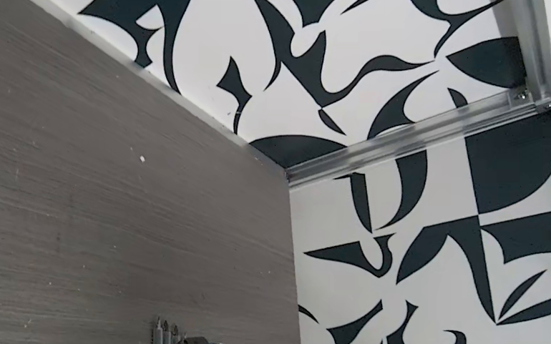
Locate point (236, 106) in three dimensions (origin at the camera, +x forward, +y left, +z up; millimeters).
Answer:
(793, 68, 93)

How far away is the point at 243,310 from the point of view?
2.285 ft

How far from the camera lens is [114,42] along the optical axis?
2.051ft

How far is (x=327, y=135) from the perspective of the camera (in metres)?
0.908

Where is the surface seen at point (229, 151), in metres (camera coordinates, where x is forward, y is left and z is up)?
(0.784, 0.079, 0.027)

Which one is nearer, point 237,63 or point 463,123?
point 237,63

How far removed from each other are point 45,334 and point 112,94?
287 millimetres

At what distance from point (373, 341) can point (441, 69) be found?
417mm

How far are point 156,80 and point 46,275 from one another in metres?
0.340

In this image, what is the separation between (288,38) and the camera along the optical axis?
683 millimetres

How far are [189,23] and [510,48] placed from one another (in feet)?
1.465

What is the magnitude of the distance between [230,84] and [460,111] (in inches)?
15.53

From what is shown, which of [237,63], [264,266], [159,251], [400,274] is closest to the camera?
[159,251]

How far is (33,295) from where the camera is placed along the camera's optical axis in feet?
1.302

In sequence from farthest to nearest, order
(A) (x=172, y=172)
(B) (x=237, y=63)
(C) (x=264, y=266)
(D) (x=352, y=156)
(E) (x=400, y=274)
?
(D) (x=352, y=156), (E) (x=400, y=274), (C) (x=264, y=266), (B) (x=237, y=63), (A) (x=172, y=172)

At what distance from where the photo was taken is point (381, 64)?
761 mm

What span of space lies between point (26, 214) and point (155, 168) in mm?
209

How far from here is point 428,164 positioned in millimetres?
900

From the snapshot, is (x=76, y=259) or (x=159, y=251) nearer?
(x=76, y=259)

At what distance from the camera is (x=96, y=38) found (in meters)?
0.600

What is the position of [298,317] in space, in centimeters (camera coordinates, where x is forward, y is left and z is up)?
(91.4, -4.0, -26.4)

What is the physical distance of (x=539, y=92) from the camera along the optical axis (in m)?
0.806
